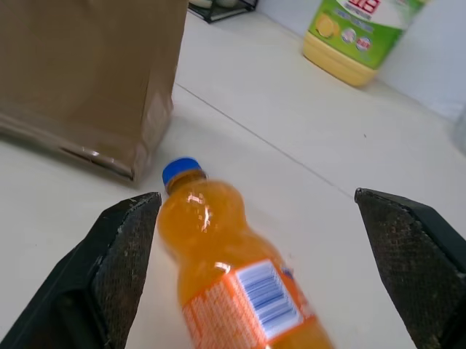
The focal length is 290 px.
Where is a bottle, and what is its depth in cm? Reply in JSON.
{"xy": [242, 299], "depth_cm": 13.2}
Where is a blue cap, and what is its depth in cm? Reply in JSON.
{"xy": [180, 165], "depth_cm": 20.0}
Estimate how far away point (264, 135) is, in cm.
31.1
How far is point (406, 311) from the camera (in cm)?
7.3
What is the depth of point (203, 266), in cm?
15.0
